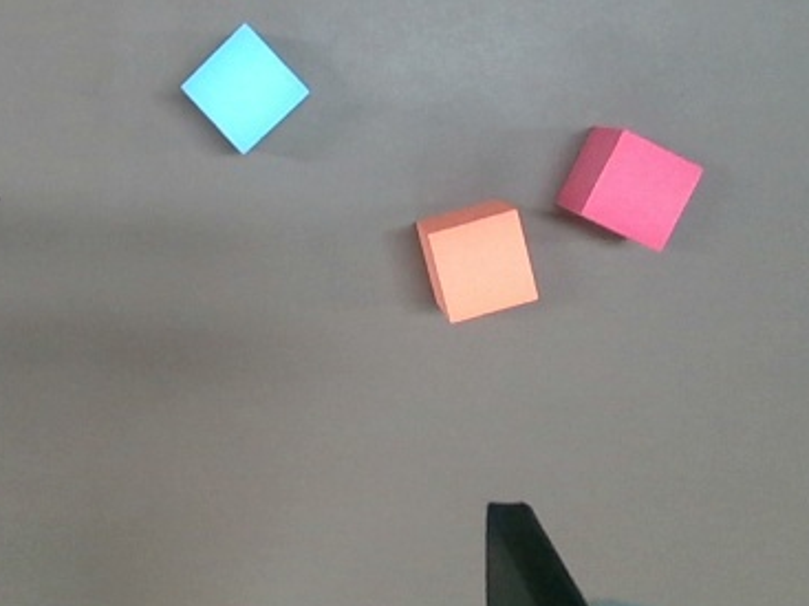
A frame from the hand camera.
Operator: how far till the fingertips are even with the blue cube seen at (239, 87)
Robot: Around 15.6in
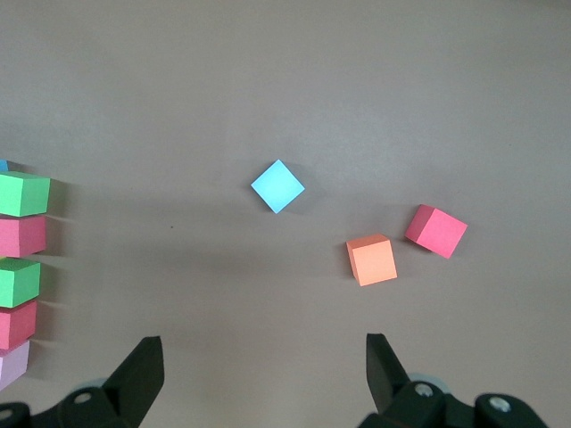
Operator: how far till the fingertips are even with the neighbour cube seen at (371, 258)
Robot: Around 14.6in
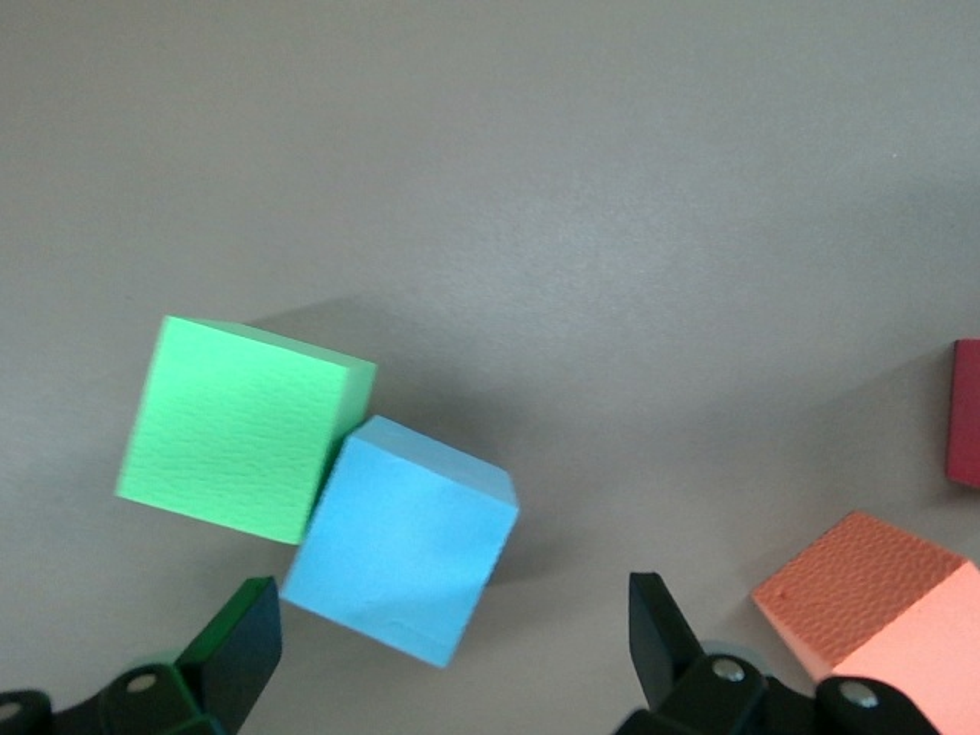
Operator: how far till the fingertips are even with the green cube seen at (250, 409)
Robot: Around 1.2in
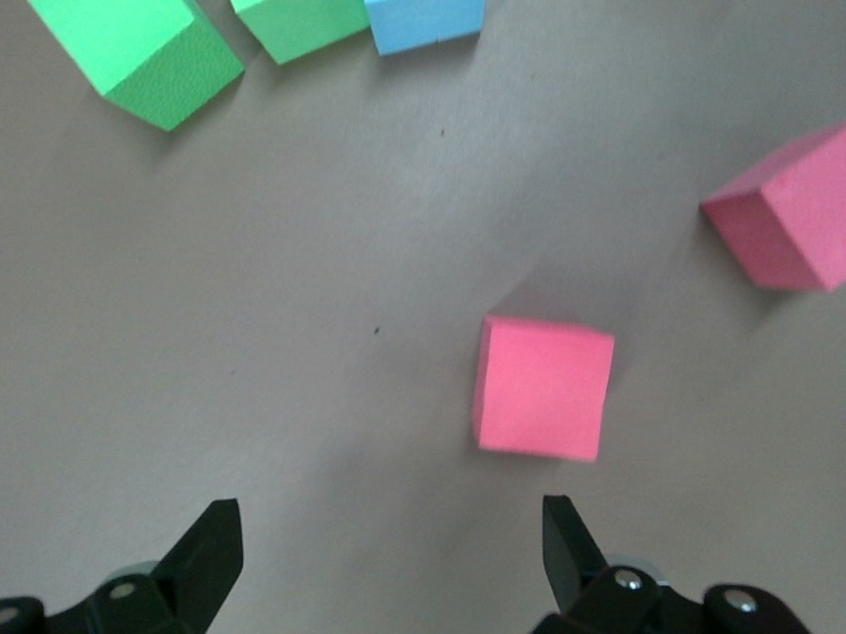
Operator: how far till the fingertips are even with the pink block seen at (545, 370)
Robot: Around 3.4in
